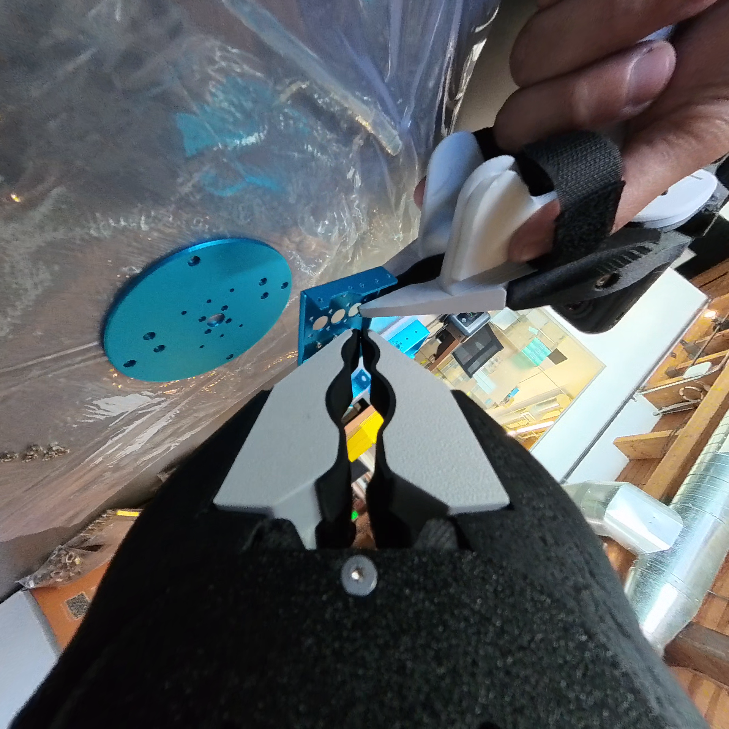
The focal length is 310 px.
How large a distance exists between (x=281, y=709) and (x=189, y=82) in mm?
113

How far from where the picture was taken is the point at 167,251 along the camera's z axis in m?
0.095

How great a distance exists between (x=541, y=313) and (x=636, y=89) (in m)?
5.452

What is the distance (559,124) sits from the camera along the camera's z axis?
105 millimetres

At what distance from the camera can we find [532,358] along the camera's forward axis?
4842mm

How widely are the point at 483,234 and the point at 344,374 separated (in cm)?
7.5

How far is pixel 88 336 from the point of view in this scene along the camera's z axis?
0.326ft

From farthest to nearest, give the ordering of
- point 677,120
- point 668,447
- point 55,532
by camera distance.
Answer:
point 668,447
point 55,532
point 677,120

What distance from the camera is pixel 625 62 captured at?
0.301ft

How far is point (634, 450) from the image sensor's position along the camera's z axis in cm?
419.5

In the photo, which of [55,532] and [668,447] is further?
[668,447]

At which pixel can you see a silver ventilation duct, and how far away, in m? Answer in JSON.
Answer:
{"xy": [678, 552], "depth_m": 2.128}

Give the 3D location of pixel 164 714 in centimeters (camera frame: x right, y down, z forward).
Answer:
(-2.4, 4.2, 3.7)

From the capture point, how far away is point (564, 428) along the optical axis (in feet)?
14.629

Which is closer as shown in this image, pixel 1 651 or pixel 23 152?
pixel 23 152

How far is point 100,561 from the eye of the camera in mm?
235

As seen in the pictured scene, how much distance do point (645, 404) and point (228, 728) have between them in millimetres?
6335

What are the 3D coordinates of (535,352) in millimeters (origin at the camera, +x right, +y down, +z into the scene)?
(2722, -197, 4879)
